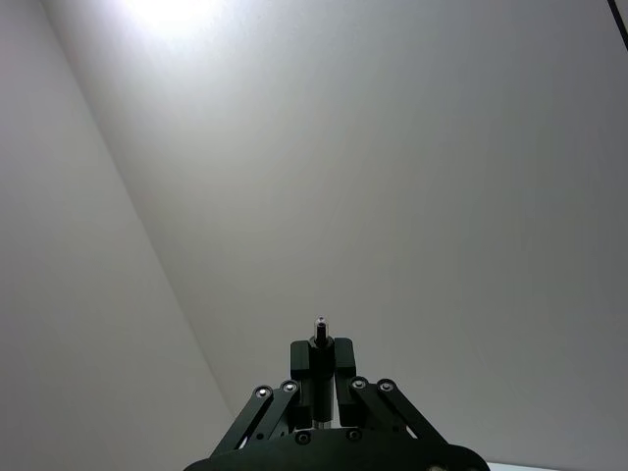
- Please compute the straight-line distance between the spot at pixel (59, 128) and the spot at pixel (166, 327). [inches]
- 17.3 in.
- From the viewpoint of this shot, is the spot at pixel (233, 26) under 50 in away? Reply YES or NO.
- YES.
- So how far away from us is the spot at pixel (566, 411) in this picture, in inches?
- 18.6 in.
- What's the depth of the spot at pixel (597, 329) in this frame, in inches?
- 16.7 in.
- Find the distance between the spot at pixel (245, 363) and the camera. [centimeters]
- 88.4 cm.
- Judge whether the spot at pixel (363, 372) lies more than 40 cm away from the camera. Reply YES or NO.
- YES.
